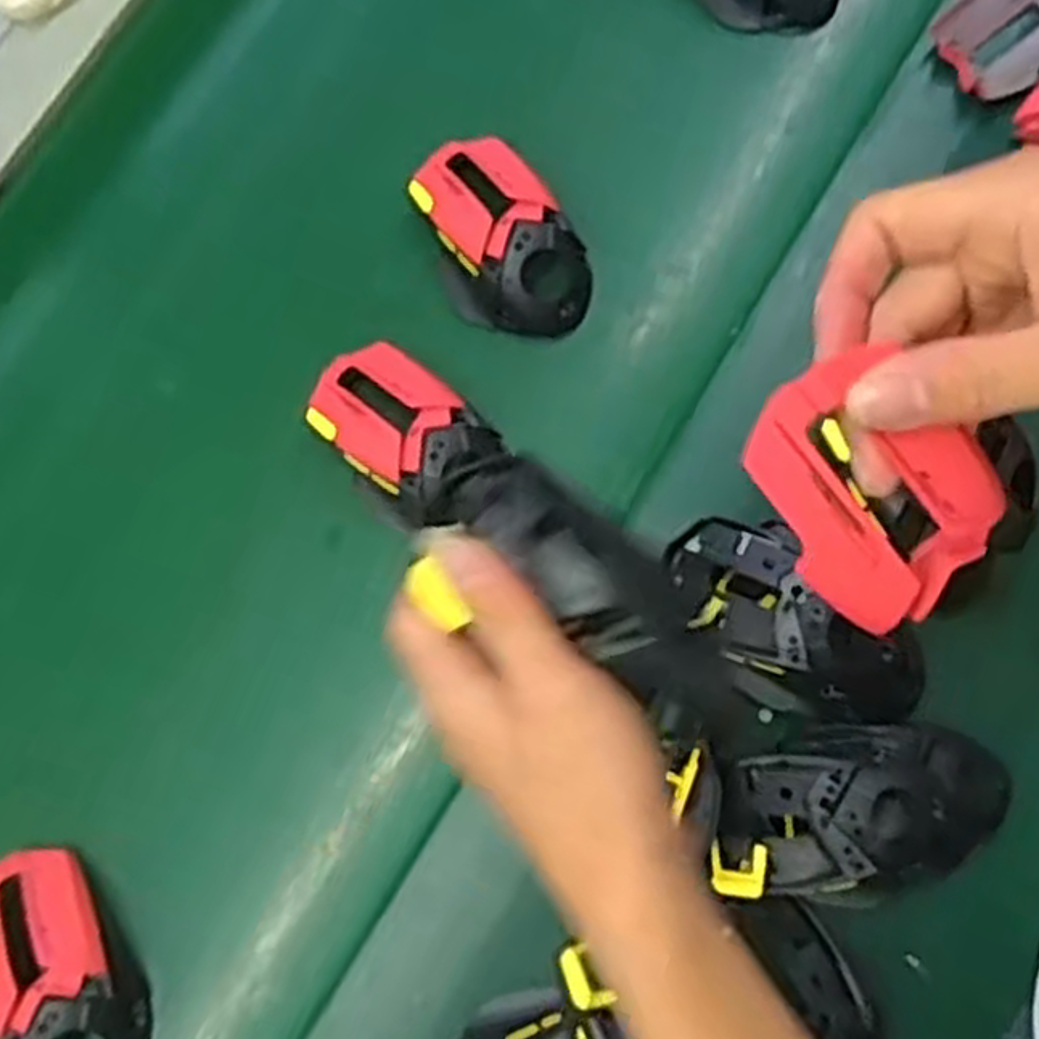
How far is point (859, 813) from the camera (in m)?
0.543
